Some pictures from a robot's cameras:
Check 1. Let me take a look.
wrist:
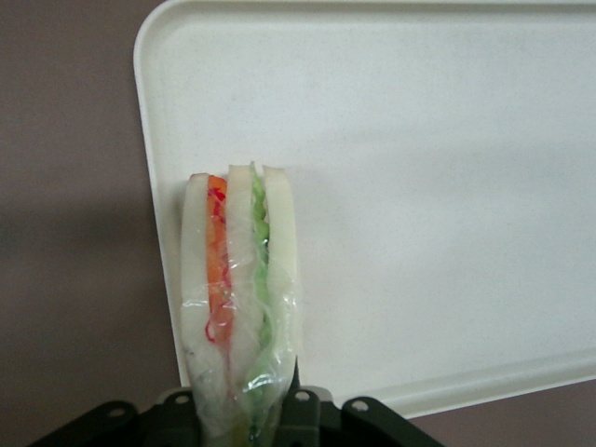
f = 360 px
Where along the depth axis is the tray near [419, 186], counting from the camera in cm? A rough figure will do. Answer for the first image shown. 24 centimeters
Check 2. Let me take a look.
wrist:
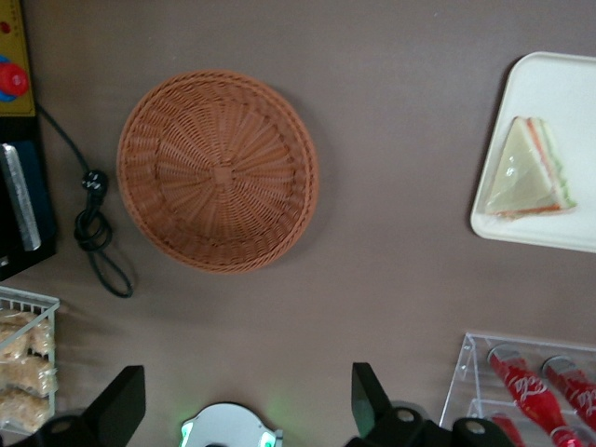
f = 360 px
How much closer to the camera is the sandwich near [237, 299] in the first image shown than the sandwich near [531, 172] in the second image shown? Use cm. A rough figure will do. 40 centimeters
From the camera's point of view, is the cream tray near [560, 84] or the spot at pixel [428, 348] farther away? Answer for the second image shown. The spot at pixel [428, 348]
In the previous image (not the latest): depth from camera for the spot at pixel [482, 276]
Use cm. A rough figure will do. 26 centimeters
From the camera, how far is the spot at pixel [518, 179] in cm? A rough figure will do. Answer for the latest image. 54 centimeters
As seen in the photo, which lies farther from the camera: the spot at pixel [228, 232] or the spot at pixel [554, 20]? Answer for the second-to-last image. The spot at pixel [554, 20]
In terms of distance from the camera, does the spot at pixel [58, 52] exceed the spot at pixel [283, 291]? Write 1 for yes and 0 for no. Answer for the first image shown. 1
